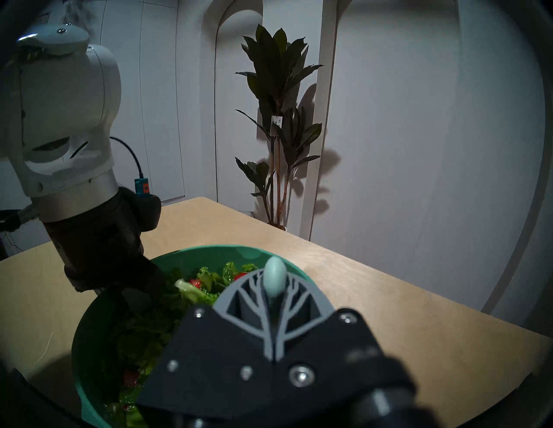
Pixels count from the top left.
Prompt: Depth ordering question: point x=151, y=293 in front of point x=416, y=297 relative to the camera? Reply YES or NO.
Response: YES

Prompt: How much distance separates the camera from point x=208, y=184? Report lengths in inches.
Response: 94.8 inches

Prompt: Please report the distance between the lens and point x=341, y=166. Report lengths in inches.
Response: 59.2 inches

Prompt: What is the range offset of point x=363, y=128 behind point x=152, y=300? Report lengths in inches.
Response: 44.1 inches

